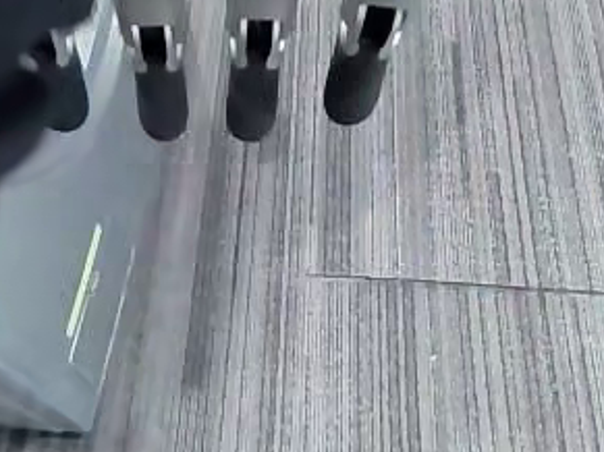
> Can you tell how far pixel (304, 312) is from the camera?
60.2 cm
> distance from camera to pixel (600, 436)?
55.8 cm
> Roughly how far is pixel (600, 436) from pixel (258, 94) in the actual scene?
50.6 cm
